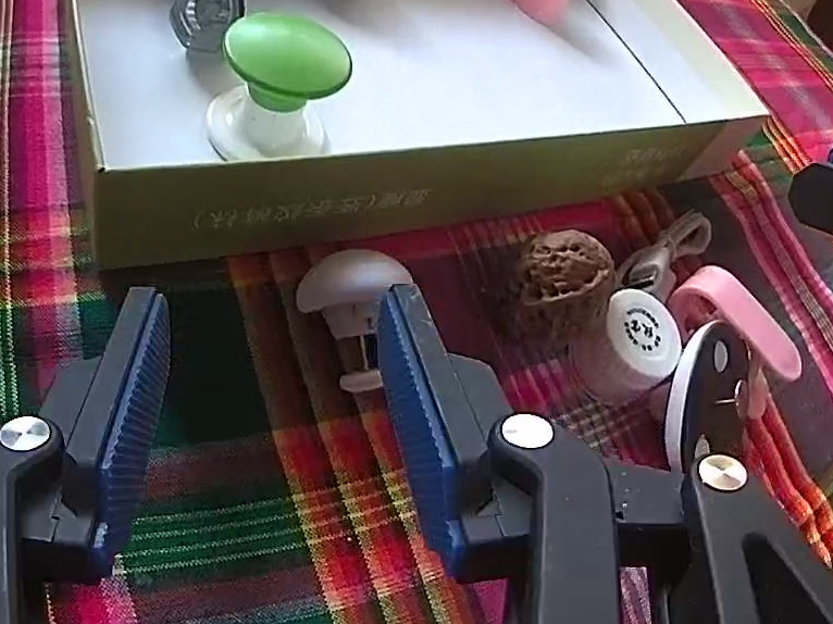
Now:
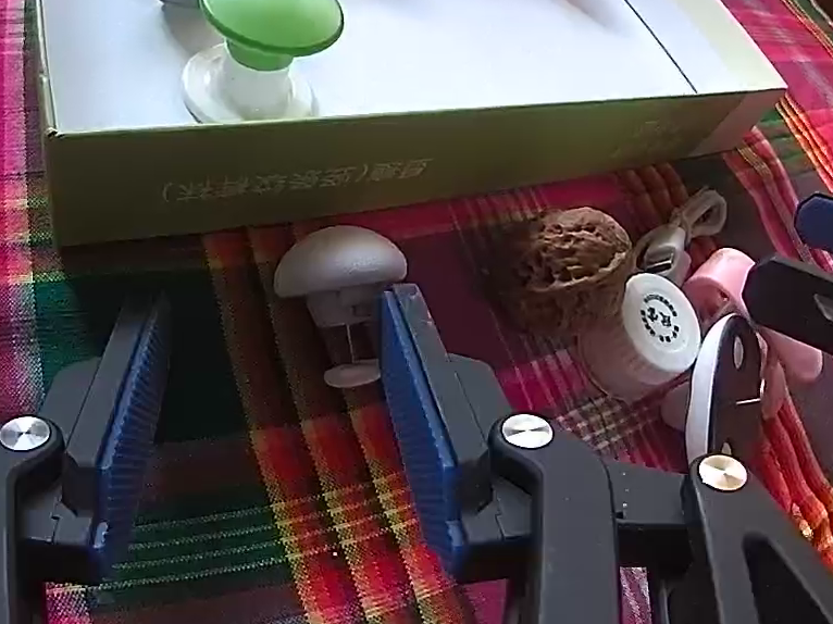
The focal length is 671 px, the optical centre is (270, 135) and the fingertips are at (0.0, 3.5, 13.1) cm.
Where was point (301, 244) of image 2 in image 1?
[318, 266]
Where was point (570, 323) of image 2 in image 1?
[559, 334]
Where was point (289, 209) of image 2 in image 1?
[306, 234]
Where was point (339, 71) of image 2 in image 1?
[349, 110]
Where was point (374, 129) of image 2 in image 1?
[382, 163]
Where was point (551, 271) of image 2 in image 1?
[540, 287]
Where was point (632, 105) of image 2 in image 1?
[621, 136]
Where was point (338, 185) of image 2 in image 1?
[349, 212]
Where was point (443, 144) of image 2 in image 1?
[445, 174]
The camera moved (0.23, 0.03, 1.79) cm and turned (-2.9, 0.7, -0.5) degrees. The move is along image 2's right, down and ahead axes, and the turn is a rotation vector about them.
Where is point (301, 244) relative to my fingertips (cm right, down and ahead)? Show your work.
Match in image 1: (318, 266)
Lens distortion: too large to triangulate
Estimated depth ≈ 13.0 cm
Right of the camera = (x - centre x) × depth / focal length = (301 - 270) × 13.0 / 671 = 0.6 cm
Down from the camera = (y - centre y) × depth / focal length = (244 - 135) × 13.0 / 671 = 2.1 cm
Offset = (right, down, depth) - fingertips = (0.6, 2.1, 13.0) - (0.0, 3.5, 13.1) = (0.6, -1.4, -0.1) cm
Would closing now pinch that exact spot? maybe
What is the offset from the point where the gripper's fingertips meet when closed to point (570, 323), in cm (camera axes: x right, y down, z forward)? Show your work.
Match in image 1: (559, 334)
Lens distortion: significant, but it mostly cancels in the depth
Without the rotation = (559, 334) rotated by (2.9, -0.7, 0.5) degrees = (544, 299)
Parallax in x = 544 - 570 = -26 px
Pixels from centre = 544 - 270 = 274 px
Depth = (focal length × move right - pixels from centre × move ahead) / parallax = (671 × 0.23 - 274 × 1.79) / (-26) = (154.33 - 490.46) / (-26) = -336.13 / (-26) = 12.9 cm
Right of the camera ≈ 6.4 cm
Down from the camera ≈ 4.0 cm
Offset = (right, down, depth) - fingertips = (6.4, 4.0, 12.9) - (0.0, 3.5, 13.1) = (6.4, 0.5, -0.2) cm
Would closing now pinch that exact spot? no
